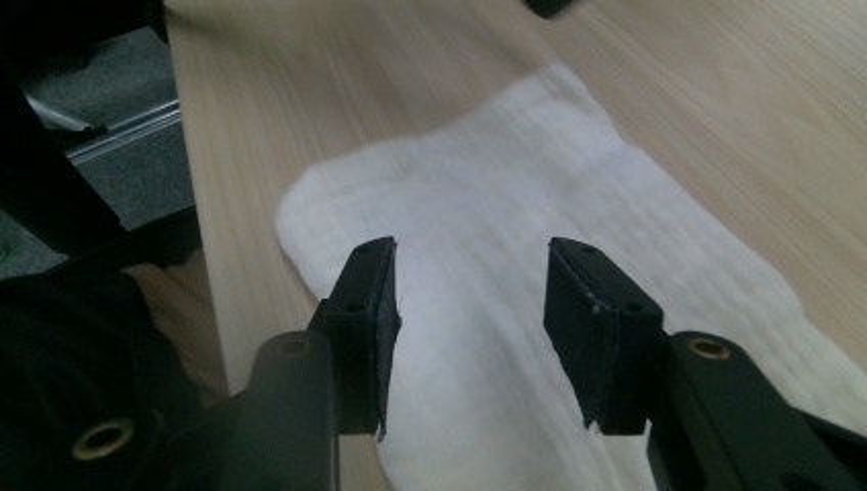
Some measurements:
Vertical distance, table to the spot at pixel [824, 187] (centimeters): 0
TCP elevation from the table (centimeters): 6
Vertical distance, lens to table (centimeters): 16
